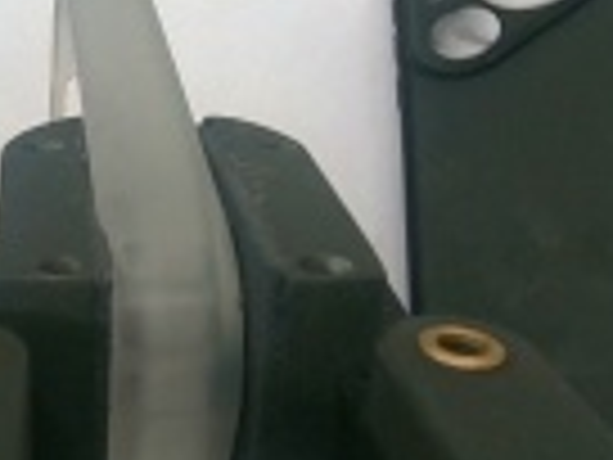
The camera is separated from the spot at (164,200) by 9 centimeters.
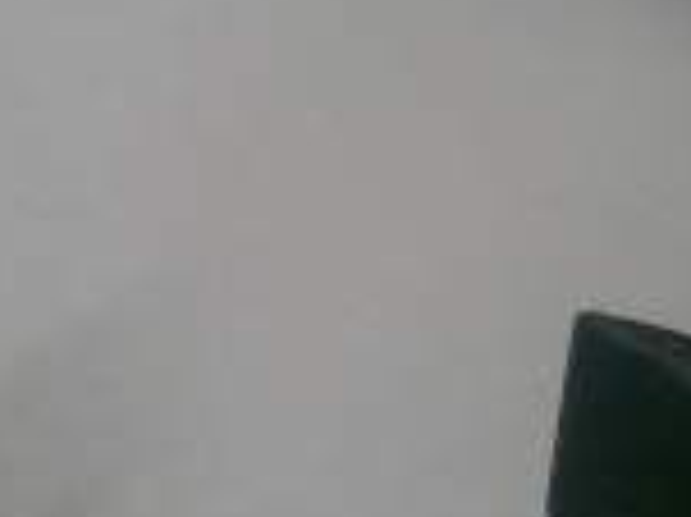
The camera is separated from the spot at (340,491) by 18 centimeters.
